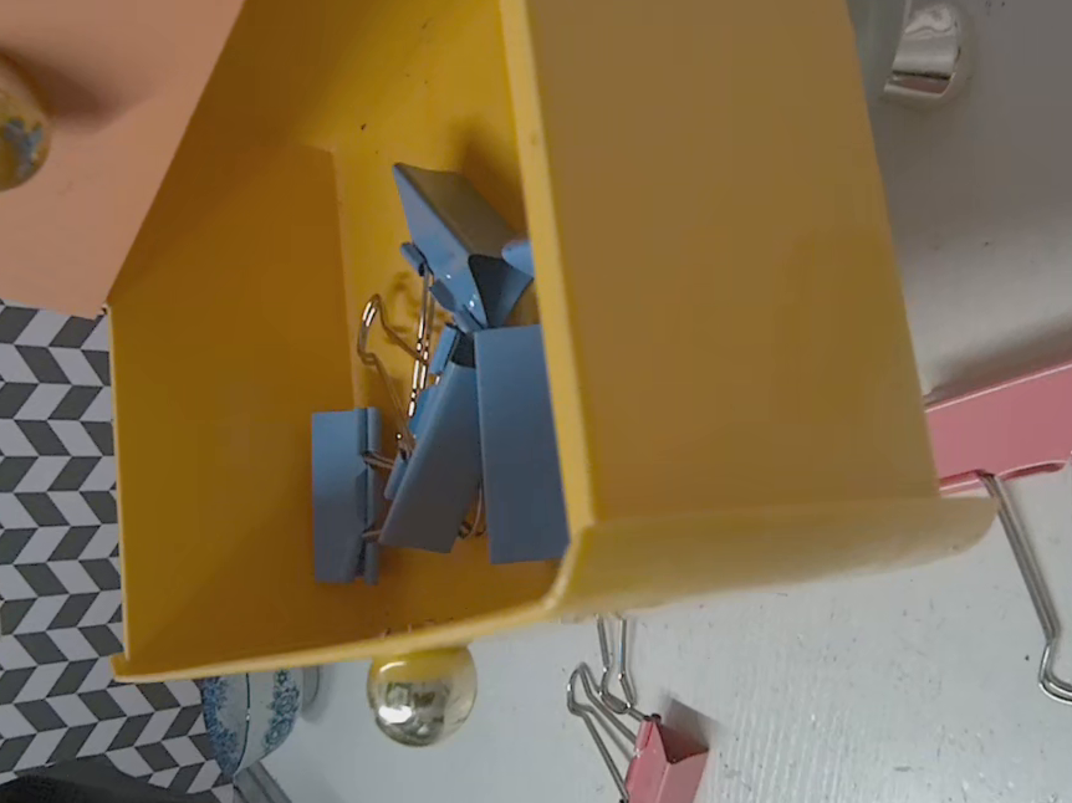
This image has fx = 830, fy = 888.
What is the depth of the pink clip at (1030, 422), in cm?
19.7
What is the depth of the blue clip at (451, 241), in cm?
21.0
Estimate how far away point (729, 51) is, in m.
0.101
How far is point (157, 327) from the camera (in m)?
0.248
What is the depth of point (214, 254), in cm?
26.0
